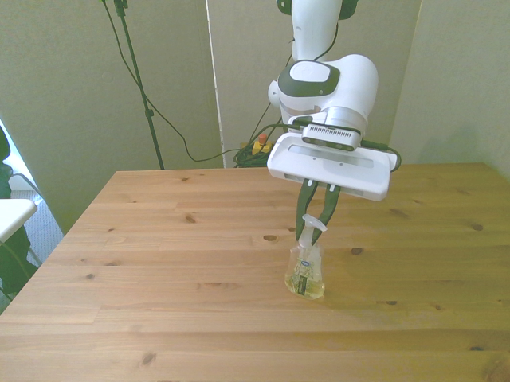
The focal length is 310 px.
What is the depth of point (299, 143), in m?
0.537
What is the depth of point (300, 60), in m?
0.552
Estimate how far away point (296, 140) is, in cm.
53.8
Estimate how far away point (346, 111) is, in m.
0.511
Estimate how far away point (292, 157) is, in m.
0.530
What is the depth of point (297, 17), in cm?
64.6
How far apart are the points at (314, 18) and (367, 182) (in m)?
0.380
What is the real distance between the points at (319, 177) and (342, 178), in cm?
3.5
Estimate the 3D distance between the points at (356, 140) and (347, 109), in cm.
5.6
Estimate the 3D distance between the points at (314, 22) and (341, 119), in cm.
27.2
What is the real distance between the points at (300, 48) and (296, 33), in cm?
3.0
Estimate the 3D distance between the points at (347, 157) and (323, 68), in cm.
16.1
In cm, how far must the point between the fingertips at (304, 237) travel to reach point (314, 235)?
1.9
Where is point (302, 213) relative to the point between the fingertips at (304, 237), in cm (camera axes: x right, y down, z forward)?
-0.3, -3.7, 0.5
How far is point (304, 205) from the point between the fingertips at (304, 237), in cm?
5.0
